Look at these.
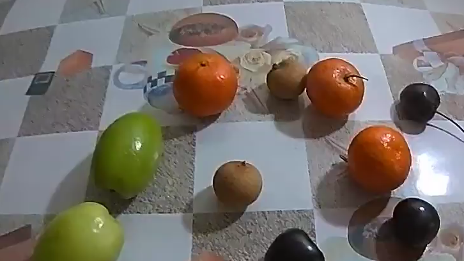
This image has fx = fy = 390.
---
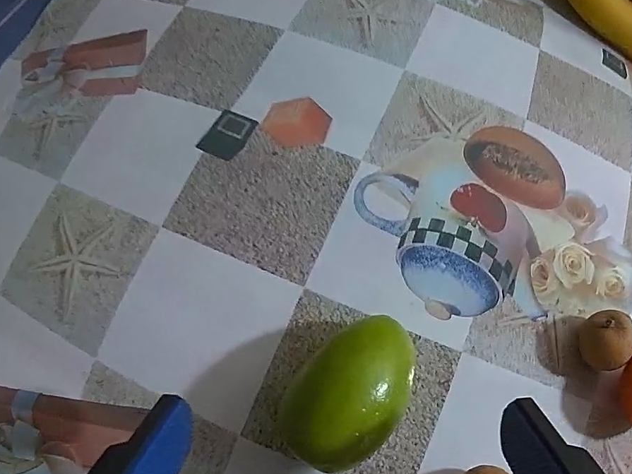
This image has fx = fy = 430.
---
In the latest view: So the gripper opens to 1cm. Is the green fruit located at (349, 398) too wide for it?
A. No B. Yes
B. Yes
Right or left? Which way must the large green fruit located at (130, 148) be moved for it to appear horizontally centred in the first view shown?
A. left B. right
B. right
